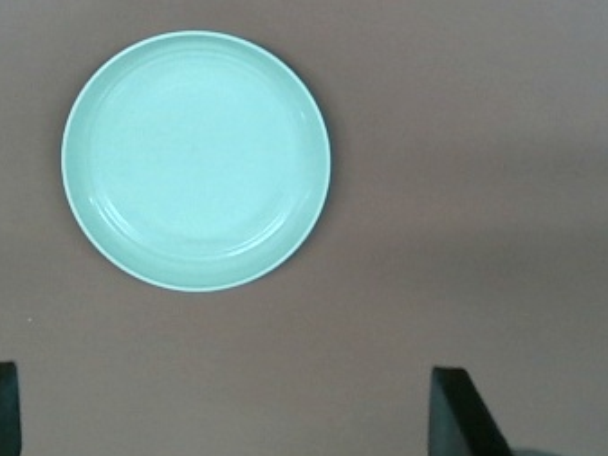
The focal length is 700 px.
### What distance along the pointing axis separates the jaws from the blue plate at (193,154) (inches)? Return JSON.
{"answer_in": 14.7}

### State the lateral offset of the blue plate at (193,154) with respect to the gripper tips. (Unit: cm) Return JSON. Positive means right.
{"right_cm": -4.9}

